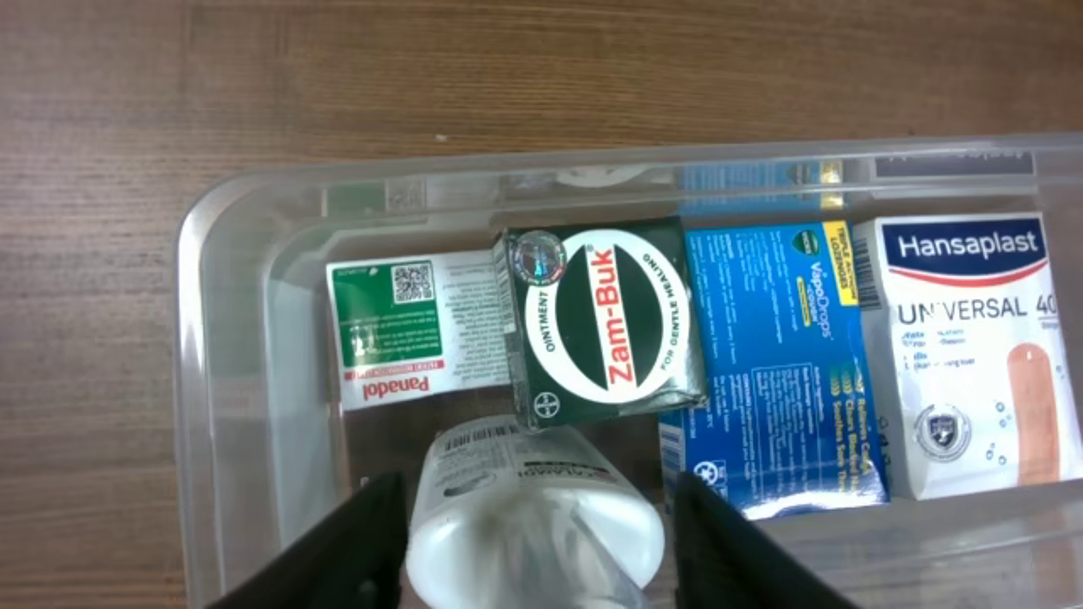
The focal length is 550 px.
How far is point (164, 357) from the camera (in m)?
0.209
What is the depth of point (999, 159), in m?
0.188
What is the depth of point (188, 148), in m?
0.216
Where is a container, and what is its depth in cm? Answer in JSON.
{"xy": [975, 550], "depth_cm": 25.1}
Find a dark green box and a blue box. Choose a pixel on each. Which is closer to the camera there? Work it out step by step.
Dark green box: at (596, 293), depth ≈ 17.8 cm
Blue box: at (780, 442), depth ≈ 20.0 cm
Compare the depths: 17.8 < 20.0
Closer to the camera: dark green box
